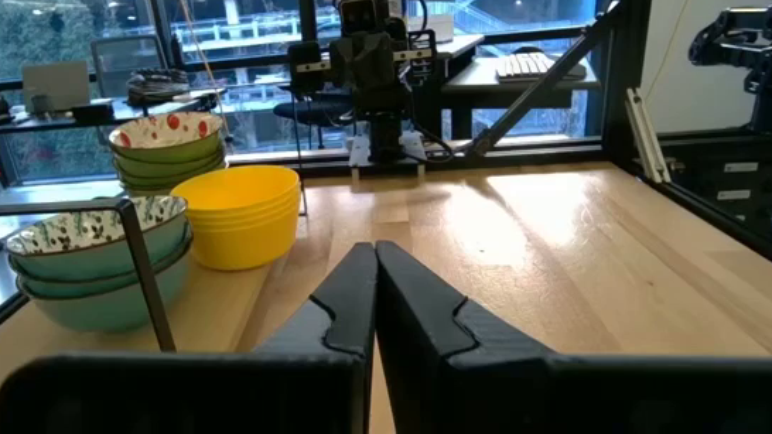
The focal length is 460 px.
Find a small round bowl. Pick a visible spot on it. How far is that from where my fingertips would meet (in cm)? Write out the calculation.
Where the fingertips would meet: at (376, 264), depth ≈ 11.0 cm
Small round bowl: at (161, 130), depth ≈ 51.9 cm
Forward = object depth − fingertip depth = 51.9 − 11.0 = 40.9 cm
Right of the fingertips ≈ -20.5 cm
Down from the fingertips ≈ -8.0 cm
Total distance = √(forward² + right² + down²) = √(40.9² + (-20.5)² + (-8.0)²) = 46.4 cm
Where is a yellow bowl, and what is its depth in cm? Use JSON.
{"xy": [239, 188], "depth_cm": 45.6}
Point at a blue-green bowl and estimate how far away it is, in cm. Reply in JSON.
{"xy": [72, 262], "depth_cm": 27.0}
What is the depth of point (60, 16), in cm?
314.7
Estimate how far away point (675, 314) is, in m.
0.365
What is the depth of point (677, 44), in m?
2.483
